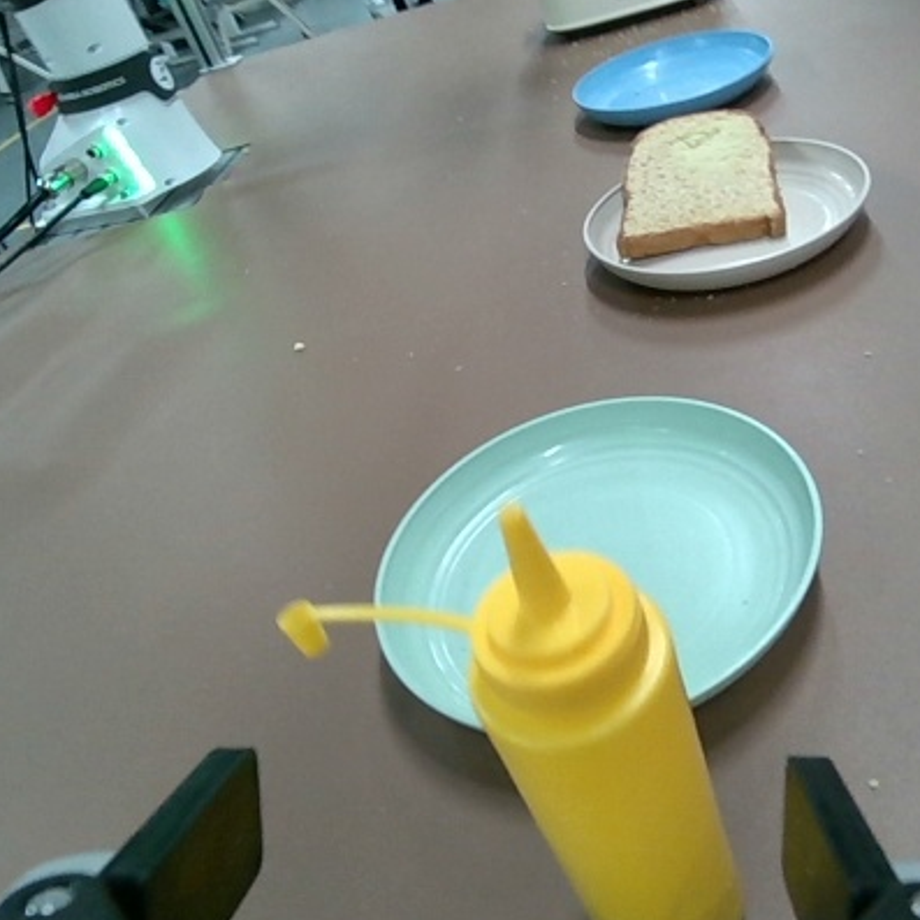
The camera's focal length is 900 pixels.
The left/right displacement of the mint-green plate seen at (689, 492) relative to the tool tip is 6.0 centimetres right.
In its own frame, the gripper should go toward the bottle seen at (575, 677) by 0.8 centimetres right and 1.2 centimetres up.
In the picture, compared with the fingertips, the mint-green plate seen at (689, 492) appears higher.
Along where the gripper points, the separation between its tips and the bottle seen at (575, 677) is 1.8 centimetres.
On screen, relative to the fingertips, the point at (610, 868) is lower.
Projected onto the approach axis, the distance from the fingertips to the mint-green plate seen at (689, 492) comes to 26.6 centimetres.
